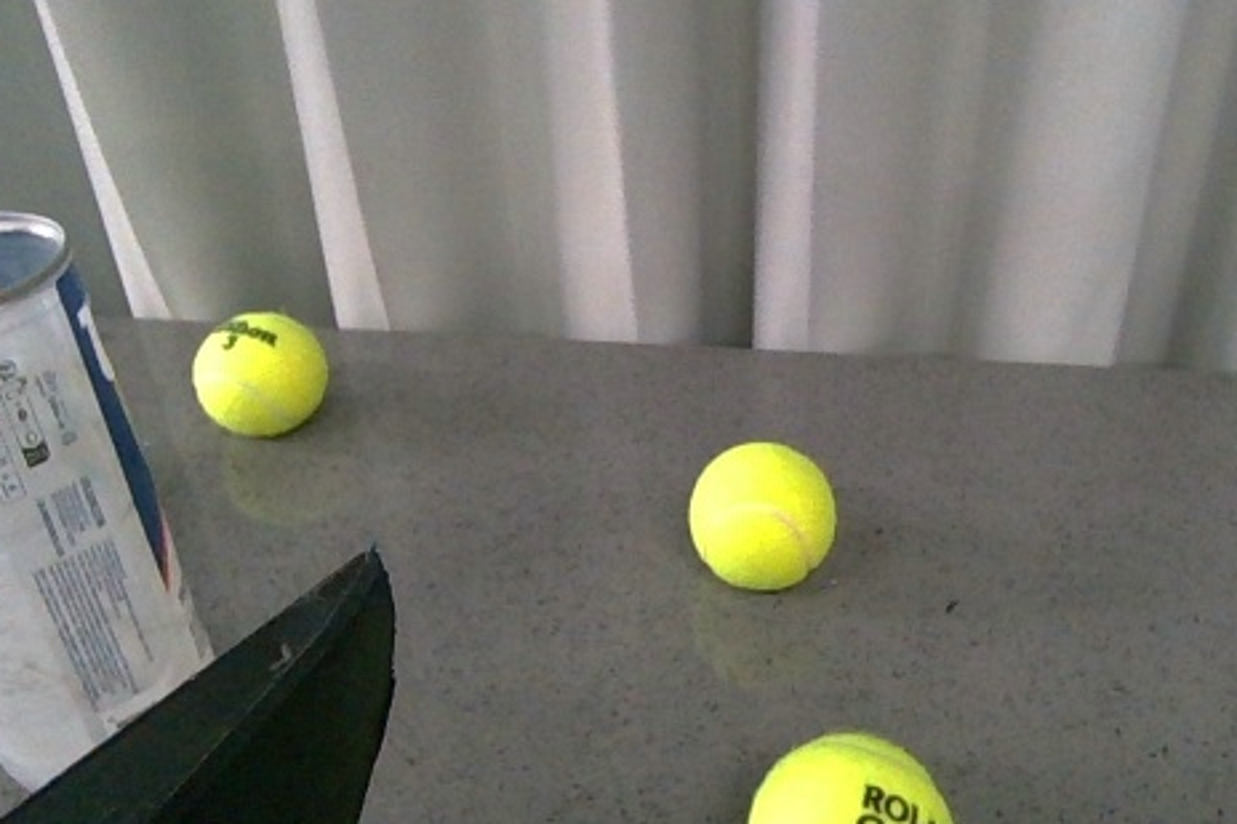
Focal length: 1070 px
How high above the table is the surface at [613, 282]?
4.6 centimetres
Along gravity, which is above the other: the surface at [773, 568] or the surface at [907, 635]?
the surface at [773, 568]
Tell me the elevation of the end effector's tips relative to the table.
27.5 centimetres
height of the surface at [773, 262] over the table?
6.3 centimetres
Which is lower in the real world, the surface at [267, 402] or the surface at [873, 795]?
the surface at [267, 402]
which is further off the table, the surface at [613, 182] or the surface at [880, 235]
the surface at [613, 182]
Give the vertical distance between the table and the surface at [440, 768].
0.0 centimetres
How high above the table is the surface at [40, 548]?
12.8 centimetres
